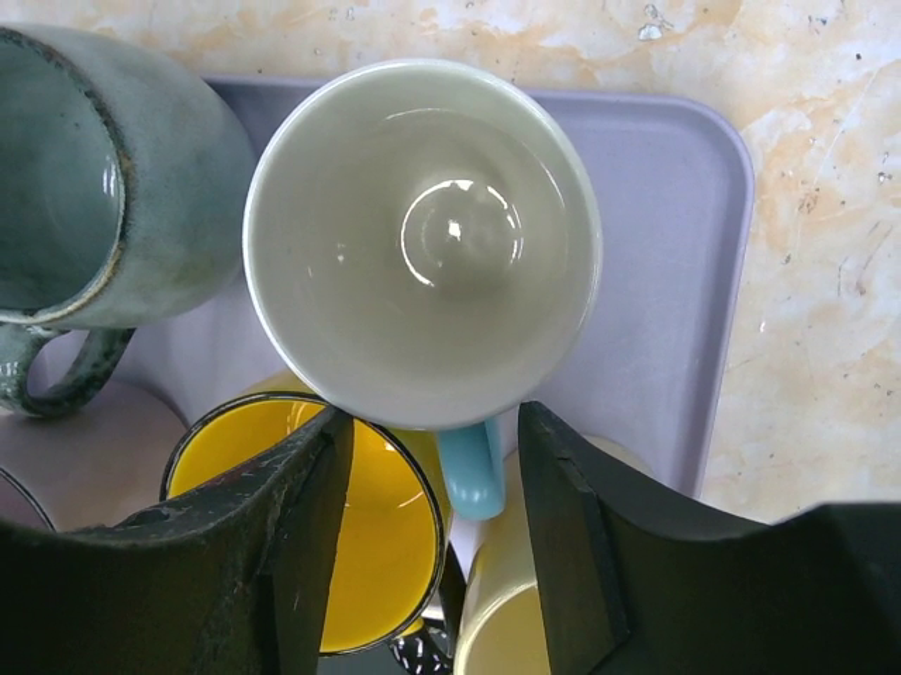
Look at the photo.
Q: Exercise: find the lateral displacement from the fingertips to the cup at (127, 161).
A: 8.2 cm to the left
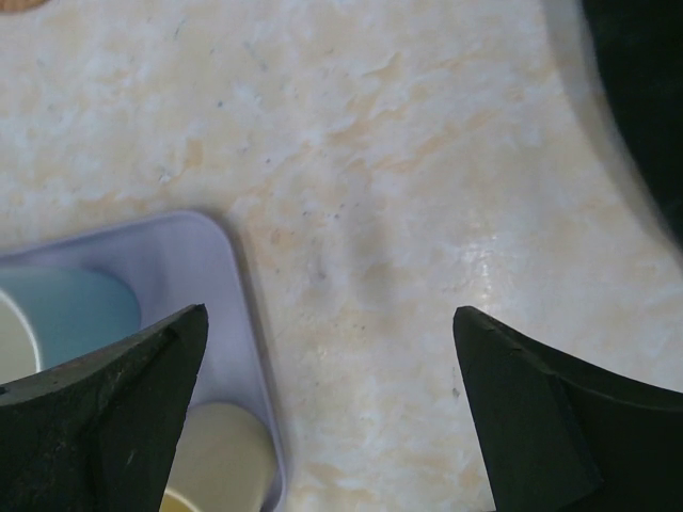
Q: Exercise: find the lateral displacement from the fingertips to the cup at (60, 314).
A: 13.6 cm to the left
